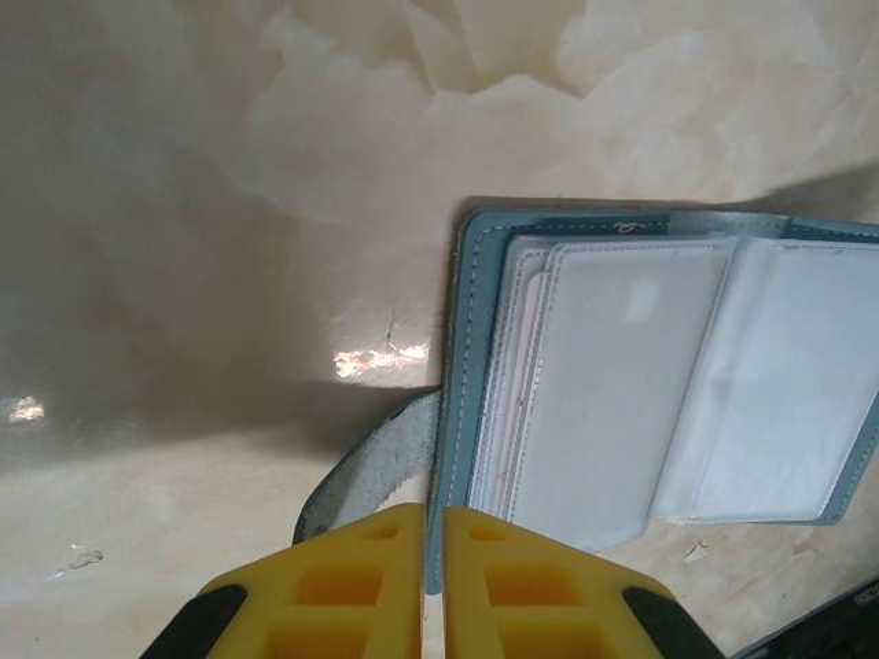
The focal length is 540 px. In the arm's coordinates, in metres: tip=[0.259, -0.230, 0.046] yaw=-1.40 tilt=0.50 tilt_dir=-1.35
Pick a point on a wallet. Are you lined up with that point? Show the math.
Wallet: pixel (666, 364)
Going straight down, the gripper lands at: (369, 439)
Error right in the picture ≈ 0.081 m
Error up in the picture ≈ 0.003 m
Picture right, in the arm's axes = (cos(yaw), sin(yaw)) = (cos(-1.40), sin(-1.40)) = (0.170, -0.985)
Picture up, in the arm's axes = (-sin(yaw), cos(yaw)) = (0.985, 0.170)
Move = error right × picture right + error up × picture up = 0.081 × (0.170, -0.985) + 0.003 × (0.985, 0.170) = (0.017, -0.079) m
Goal = tip + move = (0.259, -0.230) + (0.017, -0.079) = (0.276, -0.309) m
Distance to move = √(0.017² + (-0.079)²) = 0.081 m
Lined up (within 0.02 m)? 0.081 ≥ 0.02, so no
